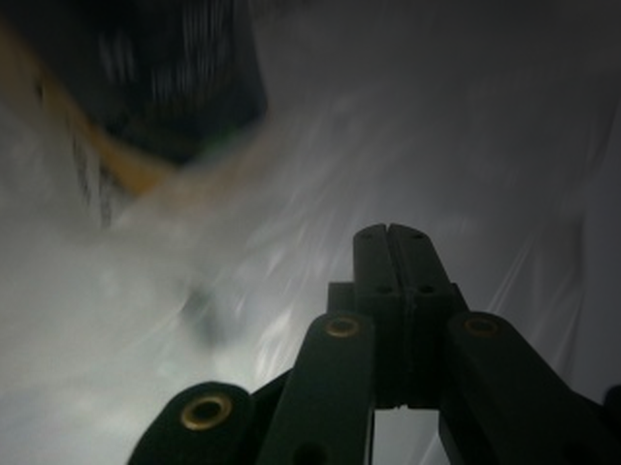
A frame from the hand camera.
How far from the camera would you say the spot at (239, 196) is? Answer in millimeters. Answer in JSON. {"answer_mm": 156}
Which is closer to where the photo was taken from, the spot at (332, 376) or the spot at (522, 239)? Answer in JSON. {"answer": "spot at (332, 376)"}
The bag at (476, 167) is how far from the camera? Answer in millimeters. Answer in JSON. {"answer_mm": 163}
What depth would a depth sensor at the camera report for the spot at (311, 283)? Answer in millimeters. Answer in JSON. {"answer_mm": 149}
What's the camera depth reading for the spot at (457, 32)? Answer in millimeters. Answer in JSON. {"answer_mm": 178}
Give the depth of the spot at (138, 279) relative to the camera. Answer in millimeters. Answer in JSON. {"answer_mm": 151}
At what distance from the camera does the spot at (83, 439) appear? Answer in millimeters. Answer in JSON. {"answer_mm": 137}
